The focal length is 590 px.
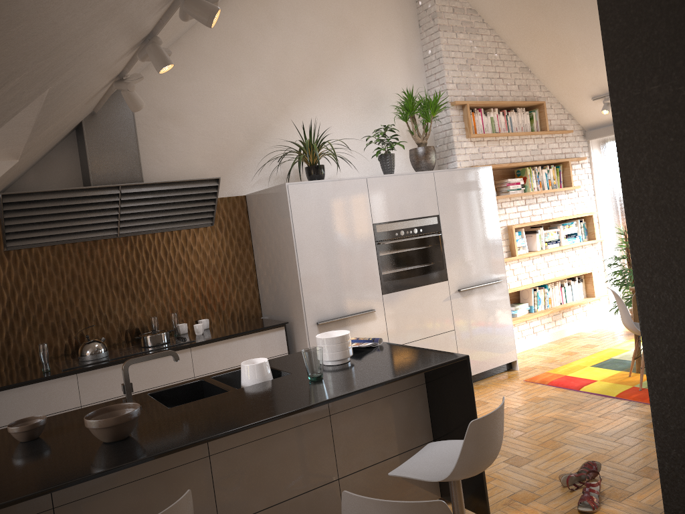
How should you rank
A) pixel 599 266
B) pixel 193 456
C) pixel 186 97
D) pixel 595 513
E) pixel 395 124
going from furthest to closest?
pixel 599 266, pixel 395 124, pixel 186 97, pixel 595 513, pixel 193 456

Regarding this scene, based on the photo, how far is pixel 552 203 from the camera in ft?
22.8

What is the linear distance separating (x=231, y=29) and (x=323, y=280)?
2.39 metres

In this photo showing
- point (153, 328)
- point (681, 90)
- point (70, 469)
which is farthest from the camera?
point (153, 328)

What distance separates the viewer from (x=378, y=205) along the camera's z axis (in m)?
4.99

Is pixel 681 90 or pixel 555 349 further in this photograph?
pixel 555 349

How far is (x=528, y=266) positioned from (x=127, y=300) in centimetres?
427

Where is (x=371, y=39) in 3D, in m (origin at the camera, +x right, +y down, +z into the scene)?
(0.30, -1.96, 6.04)

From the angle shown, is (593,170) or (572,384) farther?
(593,170)

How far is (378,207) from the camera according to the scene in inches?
196

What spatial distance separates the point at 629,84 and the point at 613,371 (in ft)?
17.6

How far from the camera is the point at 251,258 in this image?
5184 millimetres

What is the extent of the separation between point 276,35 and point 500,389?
149 inches

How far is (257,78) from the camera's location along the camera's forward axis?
5327mm

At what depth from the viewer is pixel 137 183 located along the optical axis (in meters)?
4.35

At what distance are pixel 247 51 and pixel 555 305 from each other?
175 inches

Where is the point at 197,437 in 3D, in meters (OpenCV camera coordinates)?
(-0.54, 0.76, 2.18)

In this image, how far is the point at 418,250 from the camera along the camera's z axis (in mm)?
5182

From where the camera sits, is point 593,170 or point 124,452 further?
point 593,170

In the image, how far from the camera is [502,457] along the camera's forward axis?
12.5 feet

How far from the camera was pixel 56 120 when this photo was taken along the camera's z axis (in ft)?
9.53

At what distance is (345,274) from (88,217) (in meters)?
1.98

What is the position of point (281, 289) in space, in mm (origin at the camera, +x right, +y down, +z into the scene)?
(-491, 467, 4807)
